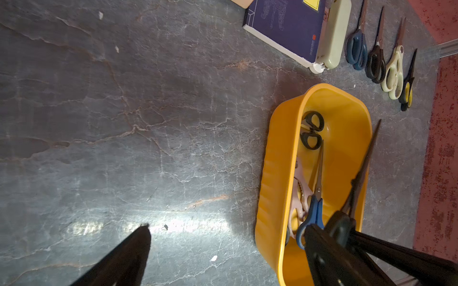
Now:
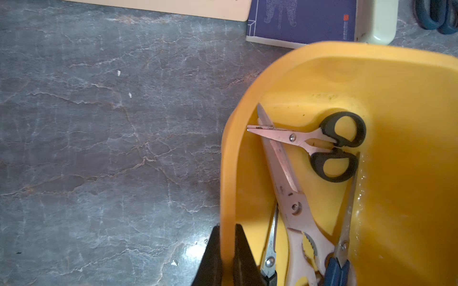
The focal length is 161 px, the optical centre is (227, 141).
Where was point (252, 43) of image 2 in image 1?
[248, 33]
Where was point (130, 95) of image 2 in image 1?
[117, 49]
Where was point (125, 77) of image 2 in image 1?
[110, 24]
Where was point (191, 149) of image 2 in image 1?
[186, 123]
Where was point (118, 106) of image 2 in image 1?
[99, 59]
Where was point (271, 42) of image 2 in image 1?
[263, 38]
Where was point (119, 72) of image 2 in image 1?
[101, 14]
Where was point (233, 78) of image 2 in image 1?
[229, 61]
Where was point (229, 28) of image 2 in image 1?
[230, 10]
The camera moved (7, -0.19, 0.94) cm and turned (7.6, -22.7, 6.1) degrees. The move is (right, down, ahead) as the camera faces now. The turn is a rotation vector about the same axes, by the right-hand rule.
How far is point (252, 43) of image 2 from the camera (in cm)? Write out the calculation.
In image 1: (248, 33)
Lens distortion: small, but non-square pixels can throw off triangulation
Depth ≈ 20.4 cm
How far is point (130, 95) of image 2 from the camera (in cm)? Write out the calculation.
In image 1: (117, 49)
Lens distortion: small, but non-square pixels can throw off triangulation
Depth ≈ 19.0 cm
